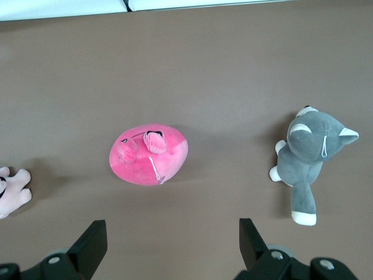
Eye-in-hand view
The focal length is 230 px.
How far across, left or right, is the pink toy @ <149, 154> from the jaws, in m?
Just about 0.066 meters left.

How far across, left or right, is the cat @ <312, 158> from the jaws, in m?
Just about 0.286 meters right.

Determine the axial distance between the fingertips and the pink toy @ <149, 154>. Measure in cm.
30.7 centimeters.

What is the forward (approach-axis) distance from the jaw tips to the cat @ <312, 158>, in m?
0.324 meters along the approach axis.

